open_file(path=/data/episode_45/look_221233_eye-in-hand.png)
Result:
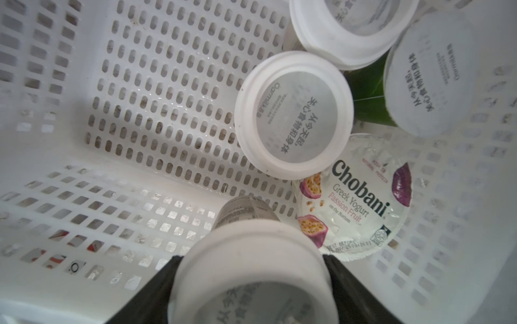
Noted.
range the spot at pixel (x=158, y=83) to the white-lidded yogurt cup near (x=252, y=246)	16.3 cm
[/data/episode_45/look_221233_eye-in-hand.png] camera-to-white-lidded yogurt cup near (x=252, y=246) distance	6.6 cm
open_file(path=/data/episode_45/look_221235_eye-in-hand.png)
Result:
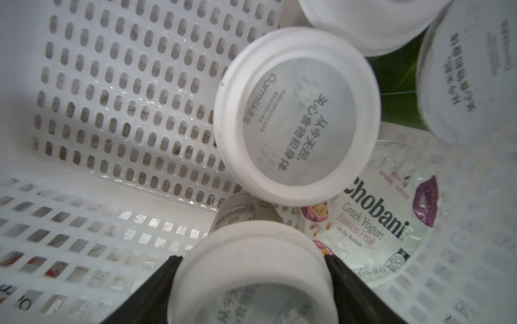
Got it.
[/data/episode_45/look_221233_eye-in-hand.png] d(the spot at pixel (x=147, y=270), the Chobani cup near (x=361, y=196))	15.5 cm
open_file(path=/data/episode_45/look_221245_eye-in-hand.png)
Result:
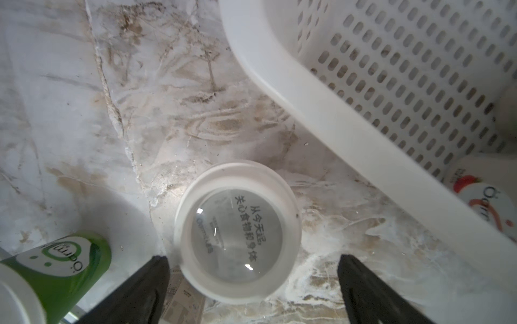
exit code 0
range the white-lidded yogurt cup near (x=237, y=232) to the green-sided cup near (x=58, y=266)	14.4 cm
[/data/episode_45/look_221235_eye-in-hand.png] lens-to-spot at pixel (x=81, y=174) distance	14.0 cm
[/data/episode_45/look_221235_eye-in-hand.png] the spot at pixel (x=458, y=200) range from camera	11.5 cm
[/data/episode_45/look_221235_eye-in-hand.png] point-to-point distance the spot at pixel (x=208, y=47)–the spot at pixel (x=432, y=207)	18.1 cm
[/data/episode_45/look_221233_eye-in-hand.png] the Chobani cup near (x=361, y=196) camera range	14.1 cm
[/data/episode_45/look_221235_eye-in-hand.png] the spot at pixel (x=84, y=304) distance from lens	8.7 cm
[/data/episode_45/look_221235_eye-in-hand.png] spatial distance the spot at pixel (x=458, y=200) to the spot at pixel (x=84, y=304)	21.7 cm
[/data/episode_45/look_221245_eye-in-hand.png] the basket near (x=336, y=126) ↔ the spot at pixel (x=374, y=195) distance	14.2 cm
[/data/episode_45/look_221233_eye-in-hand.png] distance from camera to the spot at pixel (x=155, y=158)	17.5 cm
